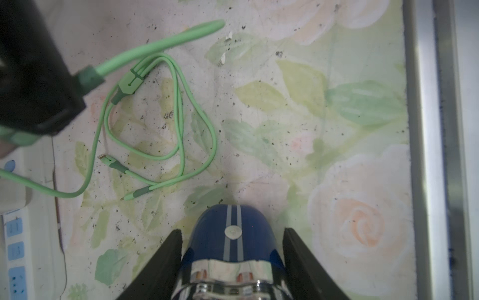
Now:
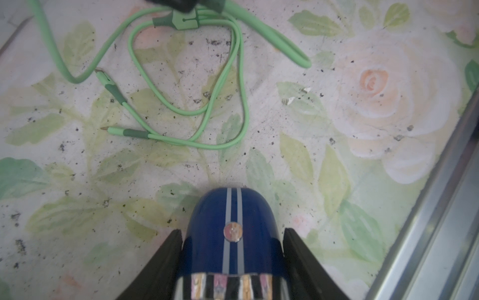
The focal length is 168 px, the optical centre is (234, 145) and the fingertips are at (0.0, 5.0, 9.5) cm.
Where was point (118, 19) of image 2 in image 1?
[93, 121]
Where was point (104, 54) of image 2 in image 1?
[96, 151]
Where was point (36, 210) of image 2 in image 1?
[131, 276]
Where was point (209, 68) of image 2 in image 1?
[155, 96]
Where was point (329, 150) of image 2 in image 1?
[282, 63]
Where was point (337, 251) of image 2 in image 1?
[351, 139]
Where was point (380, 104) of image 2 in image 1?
out of view
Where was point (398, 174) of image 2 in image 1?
[363, 18]
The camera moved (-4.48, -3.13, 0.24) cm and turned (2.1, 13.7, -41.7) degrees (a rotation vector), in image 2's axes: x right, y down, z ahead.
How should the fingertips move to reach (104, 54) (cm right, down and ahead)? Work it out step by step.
Match in image 1: (96, 151)
Lens distortion: small
Corrected for the turn = (96, 151) rotated by (-2.1, -13.7, 41.7) degrees = (57, 26)
Disparity in x = 57 - 104 = -47 px
Pixels from centre = 57 - 234 = -177 px
Depth = (focal length * move right - pixels from centre * move ahead) / disparity = (168 * (-4.48) - (-177) * 0.24) / (-47) = (-752.64 - (-42.48)) / (-47) = -710.16 / (-47) = 15.1 cm
Right of the camera ~ -11.7 cm
Down from the camera ~ -7.6 cm
From the fingertips = (right, down, depth) - fingertips = (-11.7, -7.6, 15.1) - (0.0, 5.0, 9.5) = (-11.7, -12.6, 5.6) cm
Between the fingers? no
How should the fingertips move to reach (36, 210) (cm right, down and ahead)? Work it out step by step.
Match in image 1: (131, 276)
Lens distortion: small, but non-square pixels can throw off triangulation
Depth ~ 12.7 cm
Right of the camera ~ -15.0 cm
Down from the camera ~ 4.6 cm
From the fingertips = (right, down, depth) - fingertips = (-15.0, 4.6, 12.7) - (0.0, 5.0, 9.5) = (-15.0, -0.4, 3.2) cm
Between the fingers? no
